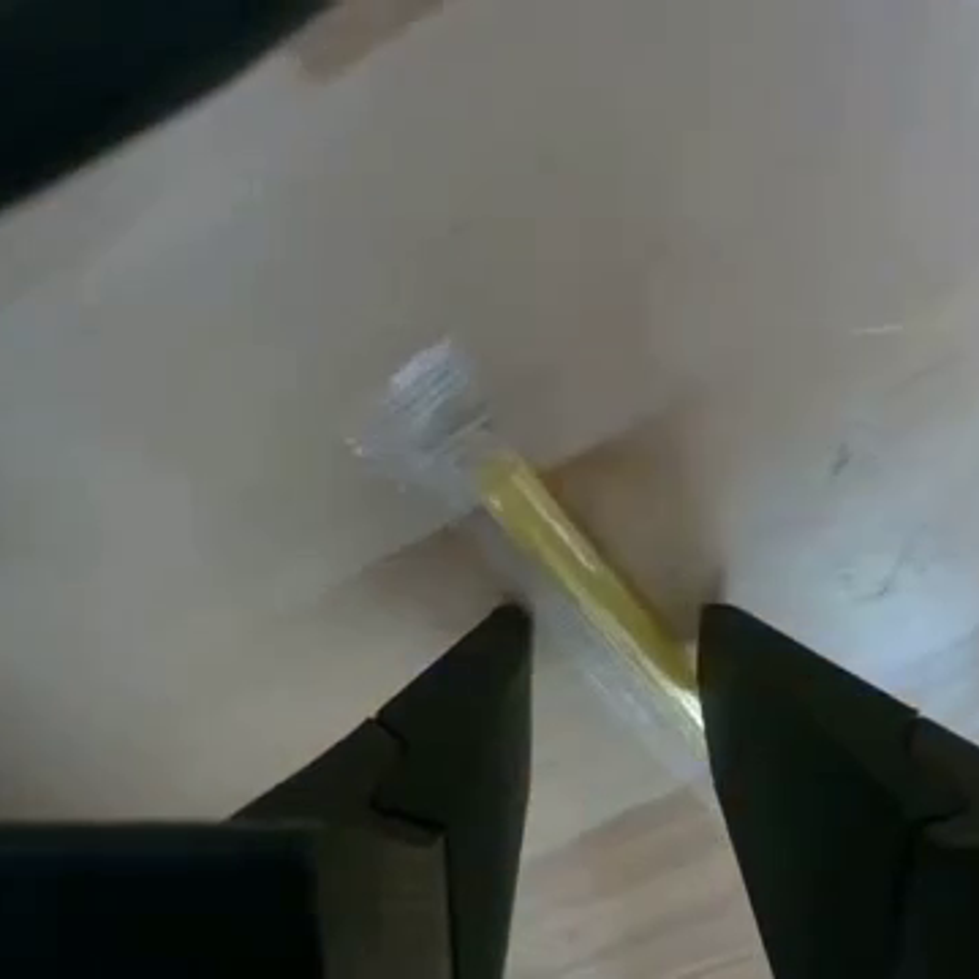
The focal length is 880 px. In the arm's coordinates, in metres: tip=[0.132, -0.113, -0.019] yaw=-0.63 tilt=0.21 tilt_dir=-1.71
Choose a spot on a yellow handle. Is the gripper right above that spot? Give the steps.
Yellow handle: at (561, 558)
Spot straight below the gripper: (620, 639)
Error right in the picture: about -0.008 m
Error up in the picture: about 0.013 m
Picture right, in the arm's axes = (cos(yaw), sin(yaw)) = (cos(-0.63), sin(-0.63)) = (0.808, -0.589)
Picture up, in the arm's axes = (-sin(yaw), cos(yaw)) = (0.589, 0.808)
Move = error right * picture right + error up * picture up = -0.008 * (0.808, -0.589) + 0.013 * (0.589, 0.808) = (0.001, 0.015) m
New position = tip + move = (0.132, -0.113) + (0.001, 0.015) = (0.133, -0.098) m
Distance to move = sqrt(0.001^2 + 0.015^2) = 0.015 m
Lined up (within 0.02 m)? 0.015 < 0.02, so yes
